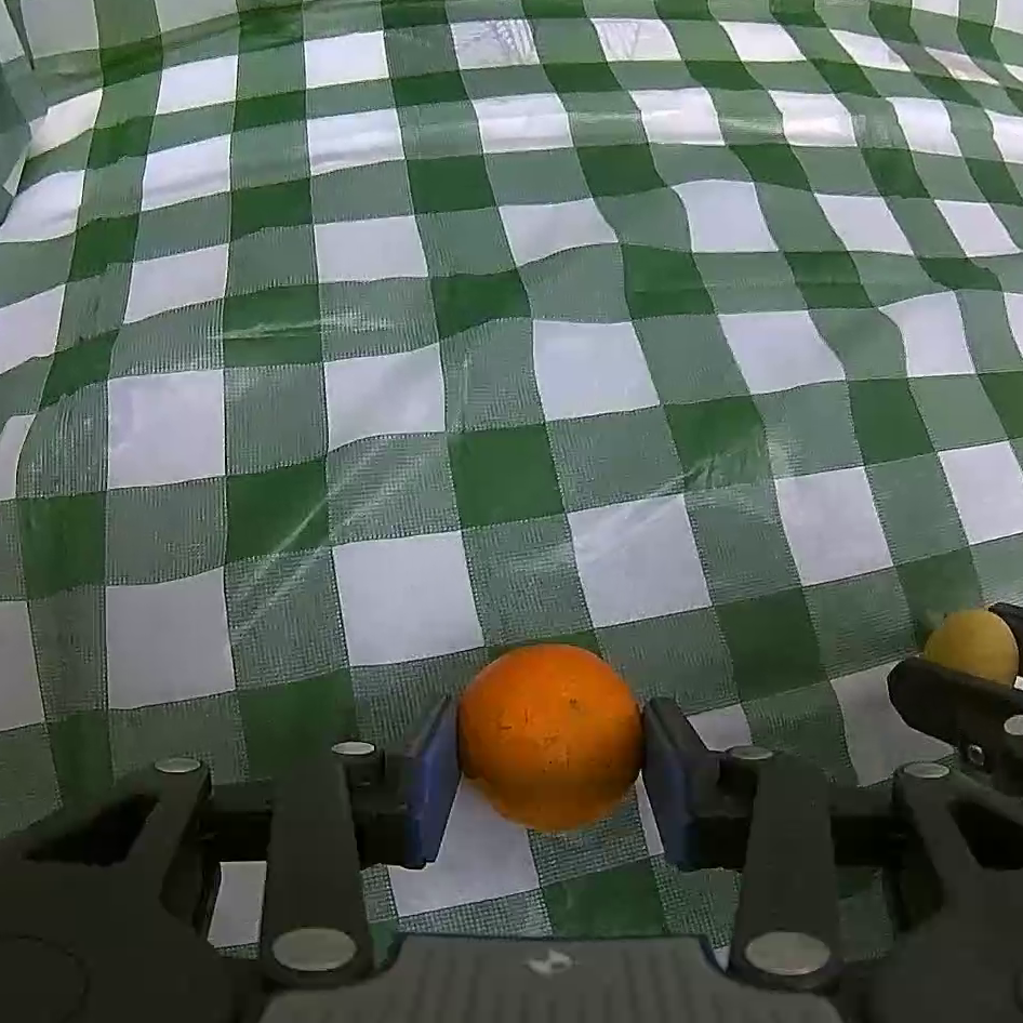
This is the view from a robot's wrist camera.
1. Which way, left or right in the camera's view, would the small yellow fruit located at <970, 640> move if kicked on the side turned toward the orange located at <550, 738>?
right
2. Going to the orange located at <550, 738> after the small yellow fruit located at <970, 640>, would the gripper head right or left?
left
